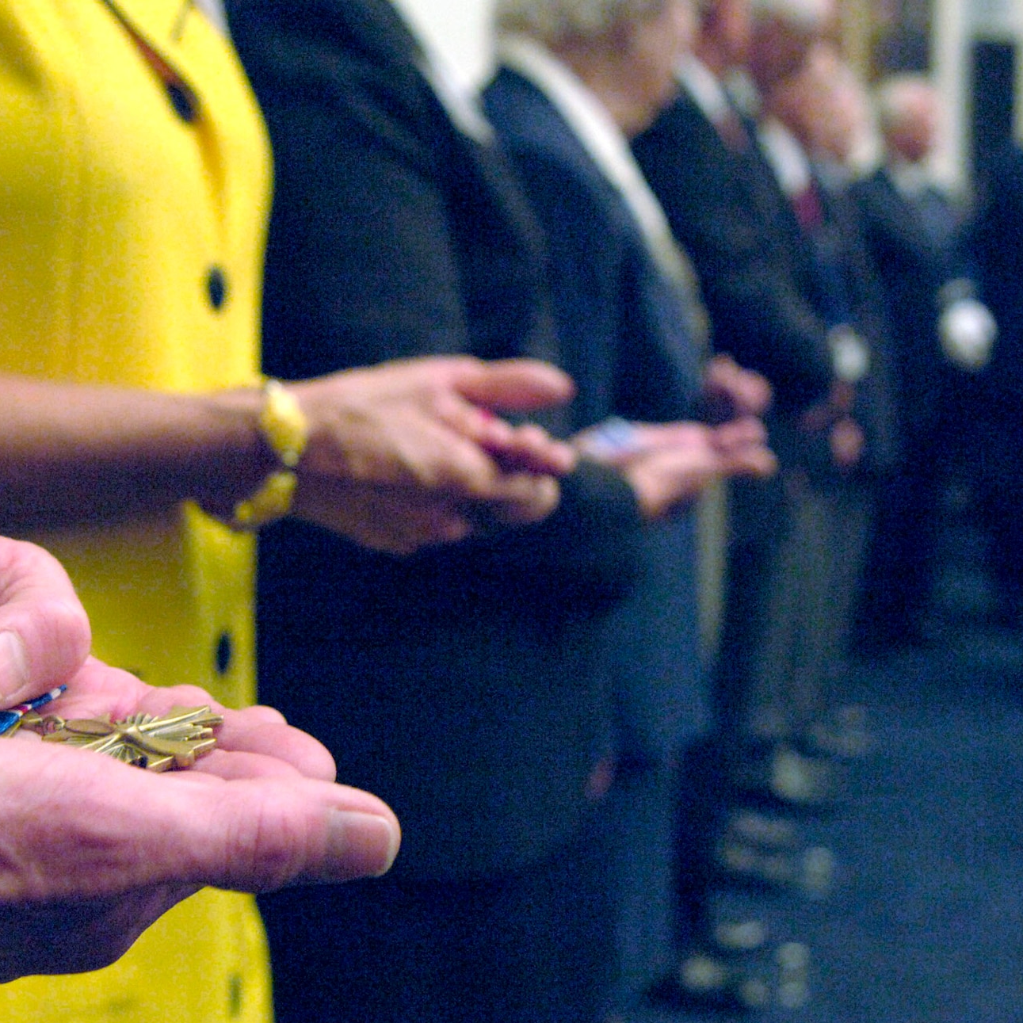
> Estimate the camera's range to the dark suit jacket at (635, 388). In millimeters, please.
about 2164 millimeters
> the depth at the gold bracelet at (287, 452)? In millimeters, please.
about 1212 millimeters
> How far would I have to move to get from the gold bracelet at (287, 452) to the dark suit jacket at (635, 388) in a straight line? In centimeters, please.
about 98.5 centimeters
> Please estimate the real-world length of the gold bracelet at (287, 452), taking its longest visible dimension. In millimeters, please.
about 70 millimeters
